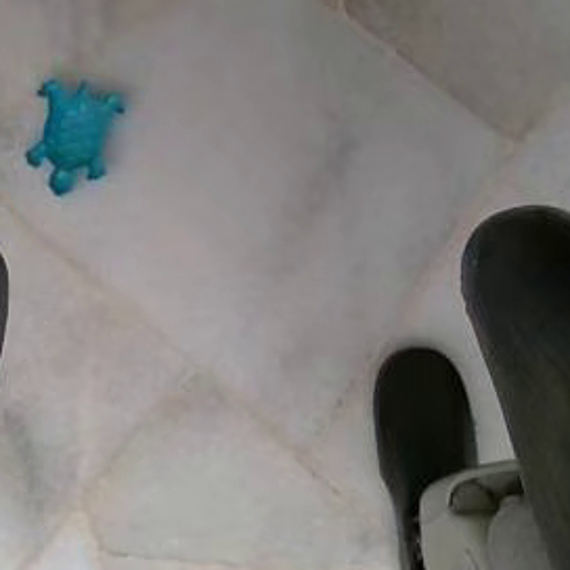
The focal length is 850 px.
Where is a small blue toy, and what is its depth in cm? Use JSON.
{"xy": [76, 133], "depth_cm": 68.5}
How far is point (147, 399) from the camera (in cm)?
67.0
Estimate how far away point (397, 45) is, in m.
0.68
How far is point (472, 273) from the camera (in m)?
0.10
